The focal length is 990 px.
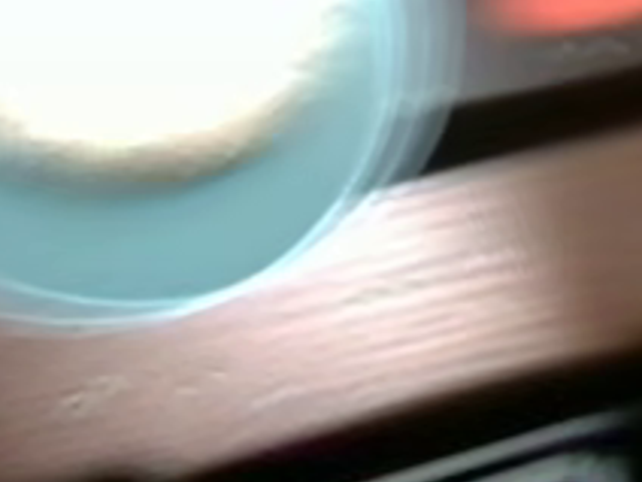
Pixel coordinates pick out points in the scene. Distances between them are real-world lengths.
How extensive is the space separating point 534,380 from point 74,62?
0.541 ft

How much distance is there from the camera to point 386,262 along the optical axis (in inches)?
11.13

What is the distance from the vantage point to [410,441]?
1.045ft

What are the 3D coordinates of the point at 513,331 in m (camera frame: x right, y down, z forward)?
(0.060, 0.028, 0.301)

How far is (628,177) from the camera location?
10.95 inches

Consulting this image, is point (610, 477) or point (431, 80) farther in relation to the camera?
point (610, 477)

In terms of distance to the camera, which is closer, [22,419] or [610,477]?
[22,419]

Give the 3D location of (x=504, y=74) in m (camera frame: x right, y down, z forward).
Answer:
(0.048, -0.044, 0.258)

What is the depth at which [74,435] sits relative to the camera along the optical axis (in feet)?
0.987

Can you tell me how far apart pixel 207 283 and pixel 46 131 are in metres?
0.055

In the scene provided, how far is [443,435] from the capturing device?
0.317 m

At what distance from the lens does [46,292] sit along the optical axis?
22.9 cm

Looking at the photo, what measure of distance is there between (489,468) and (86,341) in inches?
4.92

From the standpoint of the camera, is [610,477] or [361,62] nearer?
[361,62]

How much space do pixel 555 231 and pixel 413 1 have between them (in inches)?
3.26

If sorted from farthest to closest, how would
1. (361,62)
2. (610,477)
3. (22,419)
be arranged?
(610,477) > (22,419) > (361,62)

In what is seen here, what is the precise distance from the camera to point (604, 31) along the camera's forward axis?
254 mm

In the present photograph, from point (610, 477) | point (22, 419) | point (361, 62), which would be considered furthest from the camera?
point (610, 477)

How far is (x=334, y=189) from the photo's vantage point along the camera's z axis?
0.224 meters

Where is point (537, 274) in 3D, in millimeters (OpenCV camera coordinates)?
(65, 10, 292)

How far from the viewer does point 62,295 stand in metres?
0.228

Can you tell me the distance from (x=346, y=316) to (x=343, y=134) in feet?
0.243

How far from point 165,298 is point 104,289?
0.014 metres
